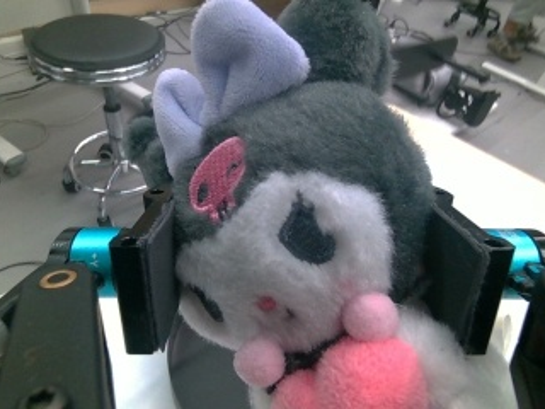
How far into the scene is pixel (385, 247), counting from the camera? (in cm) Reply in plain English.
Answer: Measured from the camera, pixel (385, 247) is 8.5 cm away.
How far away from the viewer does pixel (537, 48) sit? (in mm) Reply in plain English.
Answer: The depth of pixel (537, 48) is 2755 mm.
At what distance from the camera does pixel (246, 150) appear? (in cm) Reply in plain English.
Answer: Pixel (246, 150) is at a depth of 8.8 cm.
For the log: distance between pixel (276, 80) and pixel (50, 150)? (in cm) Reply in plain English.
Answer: The direct distance between pixel (276, 80) and pixel (50, 150) works out to 149.2 cm.
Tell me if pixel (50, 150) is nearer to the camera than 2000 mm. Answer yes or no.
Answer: Yes
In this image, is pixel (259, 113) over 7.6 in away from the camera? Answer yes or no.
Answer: No
